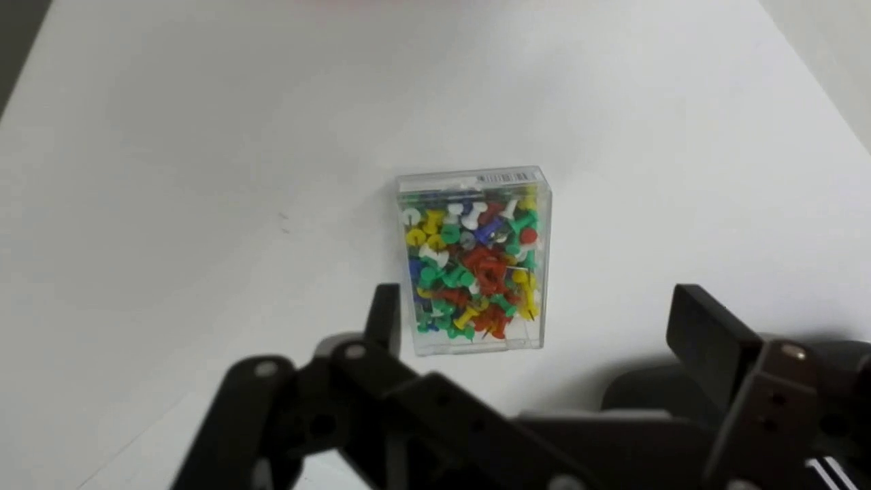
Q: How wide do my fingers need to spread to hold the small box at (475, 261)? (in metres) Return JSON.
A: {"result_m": 0.066}
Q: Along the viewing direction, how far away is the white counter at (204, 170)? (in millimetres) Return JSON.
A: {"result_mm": 227}
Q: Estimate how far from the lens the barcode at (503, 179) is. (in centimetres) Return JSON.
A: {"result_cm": 22.2}
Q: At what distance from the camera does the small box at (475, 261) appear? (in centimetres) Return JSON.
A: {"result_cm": 23.1}
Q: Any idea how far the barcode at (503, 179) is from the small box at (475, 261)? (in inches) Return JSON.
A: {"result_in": 1.6}
